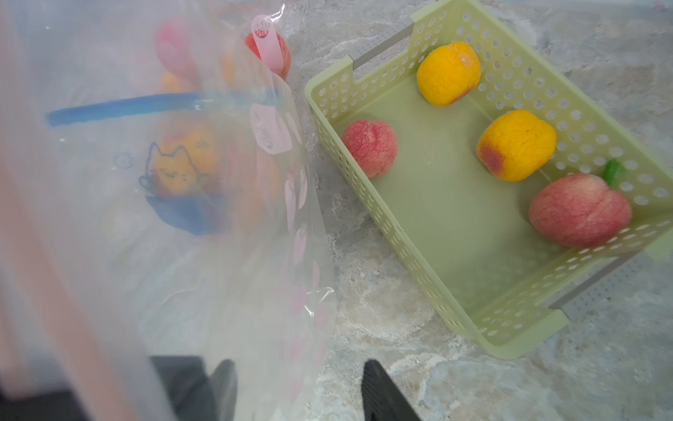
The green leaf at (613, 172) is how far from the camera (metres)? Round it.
about 0.31 meters

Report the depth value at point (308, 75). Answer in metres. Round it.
about 0.42 meters

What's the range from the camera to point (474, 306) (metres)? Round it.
about 0.32 meters

